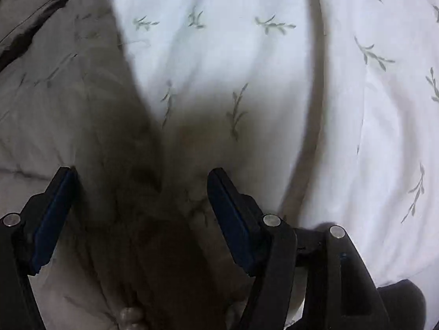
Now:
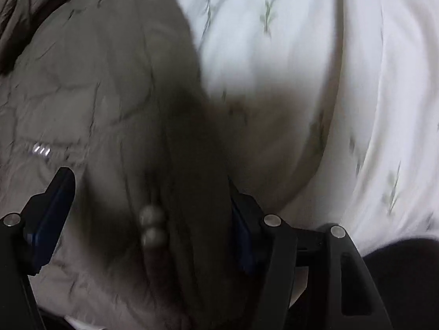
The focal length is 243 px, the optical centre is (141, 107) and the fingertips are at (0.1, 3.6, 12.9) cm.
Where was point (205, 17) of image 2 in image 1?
[166, 104]
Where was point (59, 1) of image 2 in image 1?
[12, 55]
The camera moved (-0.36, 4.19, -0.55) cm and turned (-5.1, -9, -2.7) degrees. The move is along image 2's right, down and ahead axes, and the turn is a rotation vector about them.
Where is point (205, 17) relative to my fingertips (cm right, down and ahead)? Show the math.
In image 1: (166, 104)
Lens distortion: too large to triangulate
Depth by eye ≈ 13.4 cm
Right of the camera ≈ 3.8 cm
Down from the camera ≈ -5.4 cm
From the fingertips = (right, down, depth) - fingertips = (3.8, -5.4, 13.4) - (0.1, 3.6, 12.9) = (3.7, -9.0, 0.5) cm
If I closed now, would that point be between the fingertips? no
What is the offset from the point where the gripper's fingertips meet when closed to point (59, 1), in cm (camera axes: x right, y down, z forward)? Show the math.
In image 1: (12, 55)
Lens distortion: too large to triangulate
Depth by eye ≈ 27.5 cm
Right of the camera ≈ -10.4 cm
Down from the camera ≈ -13.5 cm
From the fingertips = (right, down, depth) - fingertips = (-10.4, -13.5, 27.5) - (0.1, 3.6, 12.9) = (-10.5, -17.1, 14.6) cm
If I closed now, would that point be between the fingertips? no
